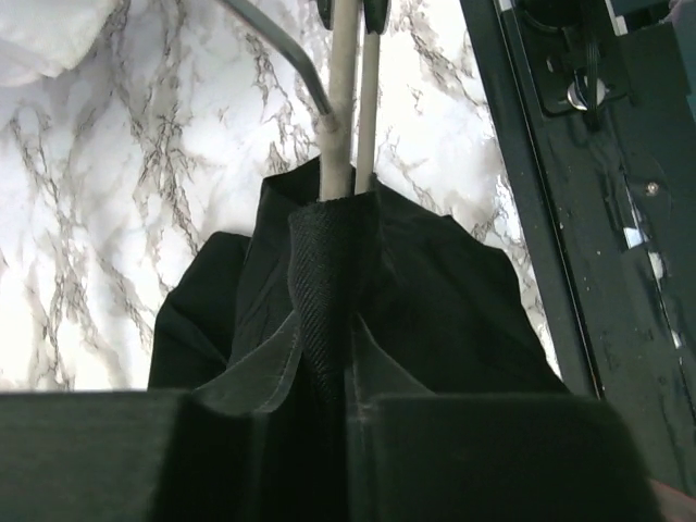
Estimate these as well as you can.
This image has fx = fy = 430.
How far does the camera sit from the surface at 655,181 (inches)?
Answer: The camera is 13.7in from the surface at 655,181.
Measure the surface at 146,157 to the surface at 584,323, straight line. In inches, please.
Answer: The distance is about 18.1in.
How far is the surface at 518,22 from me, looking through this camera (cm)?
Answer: Somewhere near 38.5cm.
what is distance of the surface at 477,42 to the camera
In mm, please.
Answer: Depth: 393mm.
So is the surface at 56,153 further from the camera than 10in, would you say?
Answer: Yes.
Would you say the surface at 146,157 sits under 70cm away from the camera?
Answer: Yes.
